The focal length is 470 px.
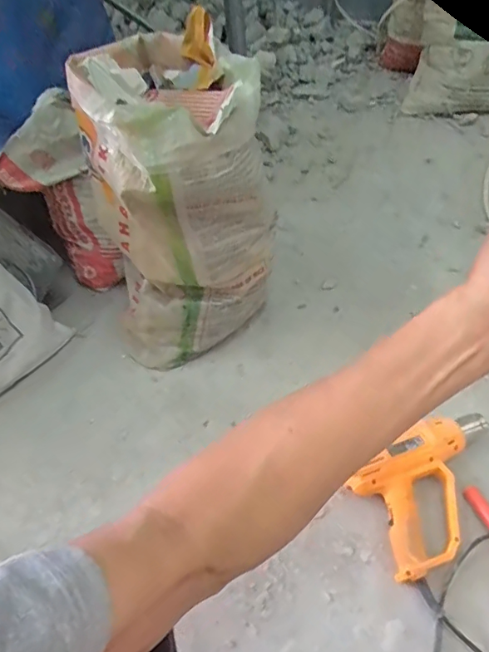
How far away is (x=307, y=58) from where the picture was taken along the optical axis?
211.9 cm

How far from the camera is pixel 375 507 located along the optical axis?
68.6cm

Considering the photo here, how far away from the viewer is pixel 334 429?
29.9 cm

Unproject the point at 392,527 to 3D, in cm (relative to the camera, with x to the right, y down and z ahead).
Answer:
(21.1, 28.8, 66.5)

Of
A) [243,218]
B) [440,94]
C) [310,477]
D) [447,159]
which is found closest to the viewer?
[310,477]

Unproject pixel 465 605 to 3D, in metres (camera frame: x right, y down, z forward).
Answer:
(0.284, 0.361, 0.601)

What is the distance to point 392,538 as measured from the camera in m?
0.658

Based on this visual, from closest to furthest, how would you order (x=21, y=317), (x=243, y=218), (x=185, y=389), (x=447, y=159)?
(x=243, y=218), (x=185, y=389), (x=21, y=317), (x=447, y=159)

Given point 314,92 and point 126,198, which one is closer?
point 126,198

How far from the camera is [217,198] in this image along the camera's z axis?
69.6 cm

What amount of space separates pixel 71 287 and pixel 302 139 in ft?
3.133

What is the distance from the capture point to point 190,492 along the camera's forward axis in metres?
0.290

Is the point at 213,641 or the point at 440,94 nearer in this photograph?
the point at 213,641

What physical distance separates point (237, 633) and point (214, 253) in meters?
0.541

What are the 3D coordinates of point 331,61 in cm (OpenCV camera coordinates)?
(38.3, -116.7, 206.5)

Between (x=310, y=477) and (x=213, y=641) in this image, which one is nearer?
(x=310, y=477)

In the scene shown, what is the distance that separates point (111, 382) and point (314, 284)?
0.474m

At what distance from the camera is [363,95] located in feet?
6.001

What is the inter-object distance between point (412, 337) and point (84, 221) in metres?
0.880

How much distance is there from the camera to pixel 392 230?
1201 mm

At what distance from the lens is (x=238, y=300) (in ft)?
2.756

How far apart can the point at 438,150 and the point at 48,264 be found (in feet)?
3.819

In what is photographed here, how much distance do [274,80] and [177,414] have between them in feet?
5.667
